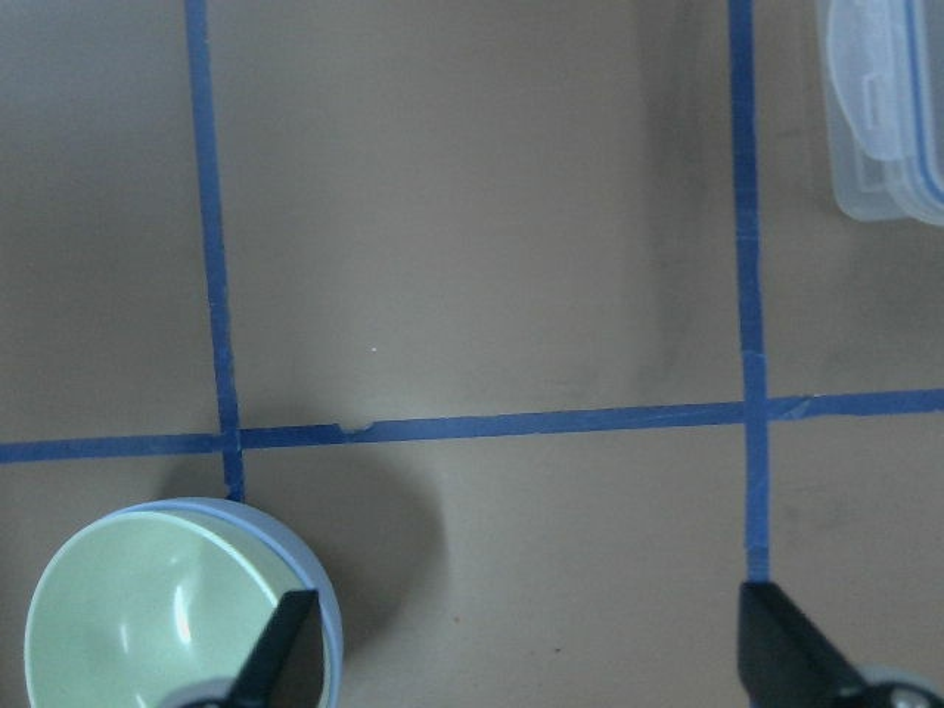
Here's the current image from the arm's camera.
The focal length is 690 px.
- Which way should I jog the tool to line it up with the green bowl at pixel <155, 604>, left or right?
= left
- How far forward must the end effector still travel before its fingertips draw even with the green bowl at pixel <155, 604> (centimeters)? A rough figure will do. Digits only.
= 16
